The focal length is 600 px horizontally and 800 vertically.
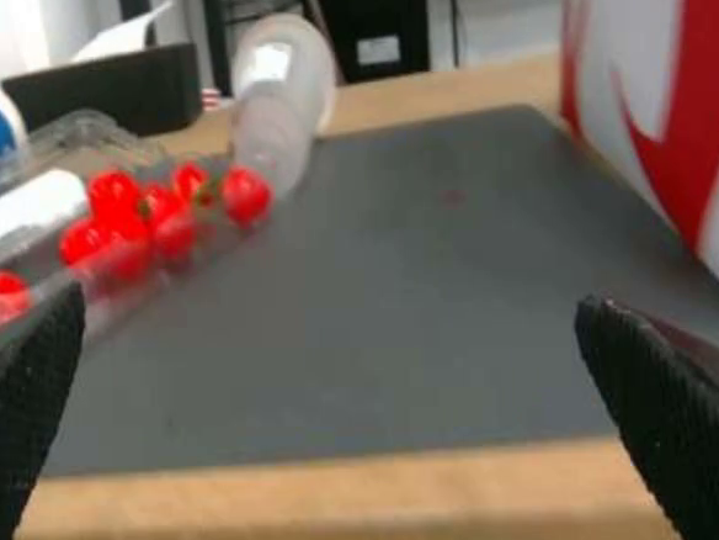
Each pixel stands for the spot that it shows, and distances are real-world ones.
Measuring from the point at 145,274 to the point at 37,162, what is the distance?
188 mm

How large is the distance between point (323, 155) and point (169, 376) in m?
0.286

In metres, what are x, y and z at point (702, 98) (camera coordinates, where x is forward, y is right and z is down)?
(0.250, 0.131, -0.050)

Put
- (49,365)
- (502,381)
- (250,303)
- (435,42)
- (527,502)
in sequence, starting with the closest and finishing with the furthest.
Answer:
(49,365) < (527,502) < (502,381) < (250,303) < (435,42)

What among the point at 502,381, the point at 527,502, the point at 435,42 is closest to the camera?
the point at 527,502

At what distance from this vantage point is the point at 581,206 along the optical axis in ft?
1.147

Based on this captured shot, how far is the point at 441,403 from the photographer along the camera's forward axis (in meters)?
0.219

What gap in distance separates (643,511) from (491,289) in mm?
119

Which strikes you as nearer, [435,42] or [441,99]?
[441,99]

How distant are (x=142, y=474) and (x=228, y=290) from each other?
0.122 m

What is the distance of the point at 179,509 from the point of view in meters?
0.191

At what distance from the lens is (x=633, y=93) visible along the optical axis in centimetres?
30.4

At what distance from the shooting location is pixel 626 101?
31.4 centimetres

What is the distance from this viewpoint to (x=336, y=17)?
8.853 feet

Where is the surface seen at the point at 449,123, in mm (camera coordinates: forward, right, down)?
(551, 79, -98)

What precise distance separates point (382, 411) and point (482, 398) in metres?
0.035

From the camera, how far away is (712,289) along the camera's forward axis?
0.854 ft

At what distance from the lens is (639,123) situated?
0.990ft

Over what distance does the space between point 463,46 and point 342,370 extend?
8.636 feet

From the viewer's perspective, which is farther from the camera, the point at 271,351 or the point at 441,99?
the point at 441,99

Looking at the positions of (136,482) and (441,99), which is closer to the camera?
(136,482)

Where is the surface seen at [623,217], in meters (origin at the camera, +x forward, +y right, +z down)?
(0.330, 0.135, -0.020)

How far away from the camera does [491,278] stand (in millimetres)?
291
